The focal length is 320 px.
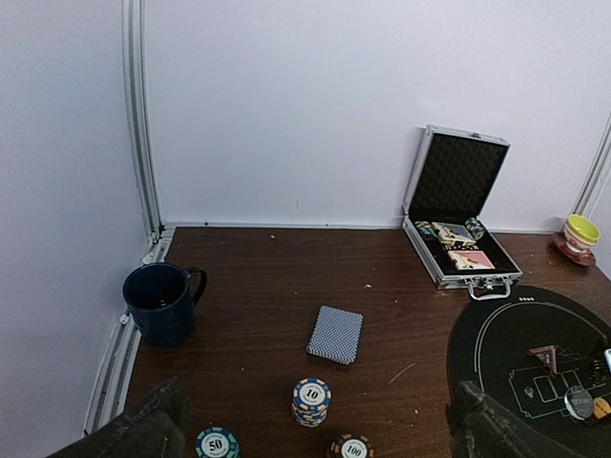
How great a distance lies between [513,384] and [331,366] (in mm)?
280

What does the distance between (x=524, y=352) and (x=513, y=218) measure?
0.461m

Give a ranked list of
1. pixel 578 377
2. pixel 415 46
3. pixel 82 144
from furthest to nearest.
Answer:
1. pixel 415 46
2. pixel 578 377
3. pixel 82 144

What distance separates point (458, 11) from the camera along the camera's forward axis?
46.4 centimetres

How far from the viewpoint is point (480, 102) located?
1.897ft

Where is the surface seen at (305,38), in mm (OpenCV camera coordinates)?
(-15, -346, 483)

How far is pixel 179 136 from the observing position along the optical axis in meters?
0.556

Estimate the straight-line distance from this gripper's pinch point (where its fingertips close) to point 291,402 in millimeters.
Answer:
305

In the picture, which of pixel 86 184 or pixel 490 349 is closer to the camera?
pixel 86 184

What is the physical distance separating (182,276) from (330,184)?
36.9cm

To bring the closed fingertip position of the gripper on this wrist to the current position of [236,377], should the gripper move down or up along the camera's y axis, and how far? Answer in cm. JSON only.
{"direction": "down", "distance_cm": 12.4}

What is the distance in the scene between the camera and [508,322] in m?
0.488

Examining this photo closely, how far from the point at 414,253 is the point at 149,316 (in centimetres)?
50.1

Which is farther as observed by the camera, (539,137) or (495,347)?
(539,137)

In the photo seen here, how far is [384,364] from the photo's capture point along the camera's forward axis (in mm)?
416

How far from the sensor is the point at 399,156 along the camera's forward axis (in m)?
0.637

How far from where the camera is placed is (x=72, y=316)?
1.081ft

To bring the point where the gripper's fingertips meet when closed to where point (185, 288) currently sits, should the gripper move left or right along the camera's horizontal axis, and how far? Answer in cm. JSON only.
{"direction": "left", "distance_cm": 16.3}

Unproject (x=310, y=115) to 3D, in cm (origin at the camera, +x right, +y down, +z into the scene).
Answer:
(-0.5, -22.8, 56.8)

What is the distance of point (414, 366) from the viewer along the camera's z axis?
0.414 metres

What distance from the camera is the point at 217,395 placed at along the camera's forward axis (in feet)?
1.155

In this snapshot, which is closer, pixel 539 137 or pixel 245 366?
pixel 245 366

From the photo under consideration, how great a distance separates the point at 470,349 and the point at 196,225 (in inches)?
22.89

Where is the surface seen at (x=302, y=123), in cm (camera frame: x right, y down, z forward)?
(-2.1, -21.5, 57.6)

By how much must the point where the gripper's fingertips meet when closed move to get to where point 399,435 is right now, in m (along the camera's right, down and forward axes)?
(0.102, 0.184, 0.236)

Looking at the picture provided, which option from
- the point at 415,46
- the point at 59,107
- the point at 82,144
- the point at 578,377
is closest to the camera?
the point at 59,107

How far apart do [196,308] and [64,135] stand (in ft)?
1.020
